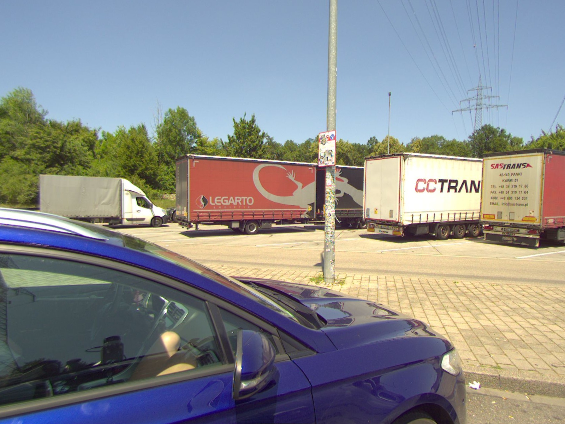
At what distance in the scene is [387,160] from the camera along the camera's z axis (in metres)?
16.4

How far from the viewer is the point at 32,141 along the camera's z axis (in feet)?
120

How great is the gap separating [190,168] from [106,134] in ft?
111

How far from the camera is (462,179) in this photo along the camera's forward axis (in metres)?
17.8

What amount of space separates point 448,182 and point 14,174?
3284cm

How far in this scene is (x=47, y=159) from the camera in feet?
118

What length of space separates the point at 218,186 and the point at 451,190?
39.2 feet

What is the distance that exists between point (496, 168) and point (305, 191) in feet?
32.0

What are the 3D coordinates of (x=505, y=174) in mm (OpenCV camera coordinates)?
(9822, -1598, 15297)

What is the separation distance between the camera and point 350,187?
22.7 meters

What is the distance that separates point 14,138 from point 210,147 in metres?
23.4

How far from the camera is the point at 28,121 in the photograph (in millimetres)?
45086

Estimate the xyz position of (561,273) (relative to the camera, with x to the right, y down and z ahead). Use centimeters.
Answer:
(680, 144, 842)

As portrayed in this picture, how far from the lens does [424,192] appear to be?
1663cm

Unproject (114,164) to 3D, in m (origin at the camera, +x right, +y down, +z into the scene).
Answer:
(-17.91, -4.86, 37.09)

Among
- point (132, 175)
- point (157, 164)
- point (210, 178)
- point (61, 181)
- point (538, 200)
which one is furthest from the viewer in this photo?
point (157, 164)

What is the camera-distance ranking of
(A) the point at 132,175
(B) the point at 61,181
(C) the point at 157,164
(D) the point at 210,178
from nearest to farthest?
1. (D) the point at 210,178
2. (B) the point at 61,181
3. (A) the point at 132,175
4. (C) the point at 157,164

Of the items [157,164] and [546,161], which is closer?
[546,161]

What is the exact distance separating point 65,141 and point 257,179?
104 feet

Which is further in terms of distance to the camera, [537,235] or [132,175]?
[132,175]

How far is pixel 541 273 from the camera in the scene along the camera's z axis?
8.32 m

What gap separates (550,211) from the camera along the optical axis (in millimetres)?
14814

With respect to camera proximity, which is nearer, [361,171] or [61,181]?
[361,171]
